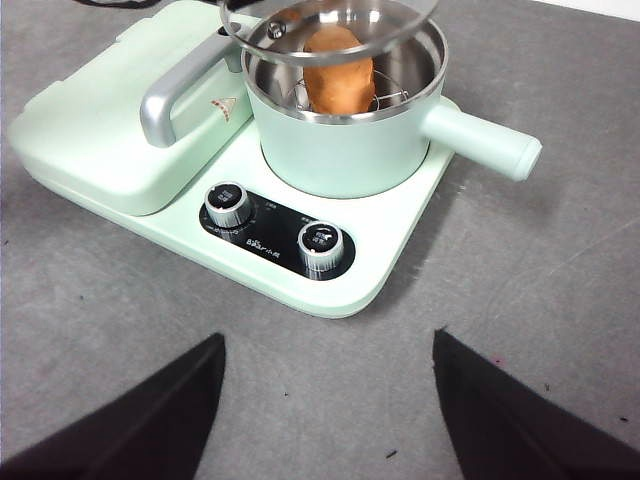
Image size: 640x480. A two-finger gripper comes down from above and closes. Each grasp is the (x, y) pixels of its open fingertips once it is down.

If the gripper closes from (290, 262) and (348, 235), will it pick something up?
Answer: Yes

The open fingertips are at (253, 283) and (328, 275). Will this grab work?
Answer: No

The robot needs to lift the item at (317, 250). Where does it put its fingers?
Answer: [[285, 252], [357, 247]]

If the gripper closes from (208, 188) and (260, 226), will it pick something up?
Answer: Yes

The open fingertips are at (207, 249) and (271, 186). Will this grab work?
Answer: No

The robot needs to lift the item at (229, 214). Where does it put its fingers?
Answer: [[210, 232], [253, 191]]

